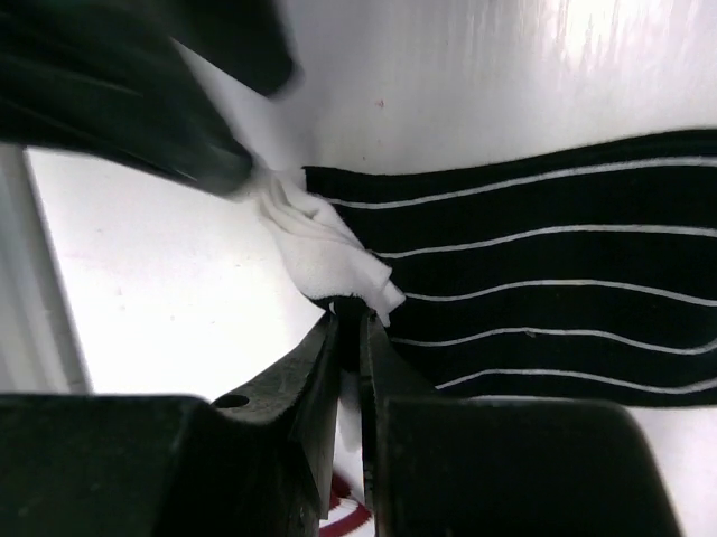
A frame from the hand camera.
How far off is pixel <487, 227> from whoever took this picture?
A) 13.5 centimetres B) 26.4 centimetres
A)
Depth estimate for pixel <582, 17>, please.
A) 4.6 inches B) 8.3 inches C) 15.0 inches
A)
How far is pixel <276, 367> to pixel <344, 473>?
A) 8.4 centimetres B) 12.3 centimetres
B)
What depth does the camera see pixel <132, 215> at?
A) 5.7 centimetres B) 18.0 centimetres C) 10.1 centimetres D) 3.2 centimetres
B)
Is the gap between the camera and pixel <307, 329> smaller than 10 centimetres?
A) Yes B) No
B)
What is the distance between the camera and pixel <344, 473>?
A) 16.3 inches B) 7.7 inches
B)
